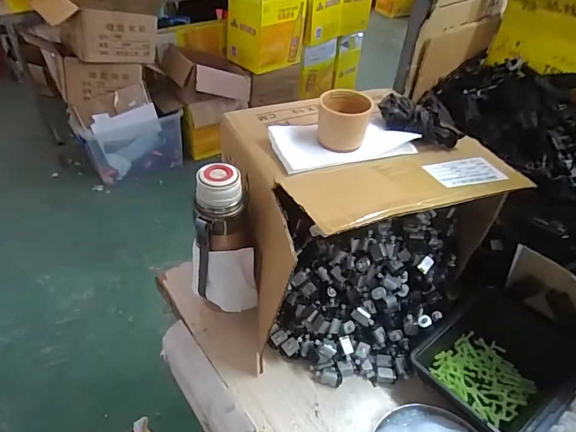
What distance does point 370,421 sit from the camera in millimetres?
489

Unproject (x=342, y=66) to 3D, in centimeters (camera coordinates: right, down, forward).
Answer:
(32.6, -89.1, 261.2)

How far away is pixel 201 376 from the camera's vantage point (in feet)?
1.722

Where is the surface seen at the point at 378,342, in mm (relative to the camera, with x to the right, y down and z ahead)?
(123, 174, 551)

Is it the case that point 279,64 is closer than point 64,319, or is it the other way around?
point 64,319

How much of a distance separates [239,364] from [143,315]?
97.5cm

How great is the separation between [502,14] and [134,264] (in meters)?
1.385

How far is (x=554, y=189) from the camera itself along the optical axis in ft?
1.774

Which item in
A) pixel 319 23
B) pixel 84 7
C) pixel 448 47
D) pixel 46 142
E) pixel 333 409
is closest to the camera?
pixel 333 409

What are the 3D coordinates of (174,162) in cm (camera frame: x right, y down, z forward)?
(-56.3, -25.8, 204.6)

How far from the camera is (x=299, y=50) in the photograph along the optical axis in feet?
7.295

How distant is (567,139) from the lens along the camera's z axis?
58.1cm

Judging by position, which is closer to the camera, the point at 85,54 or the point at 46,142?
the point at 85,54

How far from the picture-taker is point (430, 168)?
50.4 cm

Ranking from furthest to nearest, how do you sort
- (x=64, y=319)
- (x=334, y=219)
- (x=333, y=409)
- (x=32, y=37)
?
(x=32, y=37) → (x=64, y=319) → (x=333, y=409) → (x=334, y=219)

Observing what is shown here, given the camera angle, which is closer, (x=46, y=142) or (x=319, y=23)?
(x=46, y=142)

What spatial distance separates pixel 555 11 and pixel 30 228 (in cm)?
185.9

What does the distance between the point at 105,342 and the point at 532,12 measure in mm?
1383

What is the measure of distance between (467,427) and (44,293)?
142.6cm

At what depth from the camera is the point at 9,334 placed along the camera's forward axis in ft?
4.246

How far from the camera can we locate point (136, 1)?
162.0cm

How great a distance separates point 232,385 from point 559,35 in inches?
28.22

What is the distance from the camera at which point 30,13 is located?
5.405ft
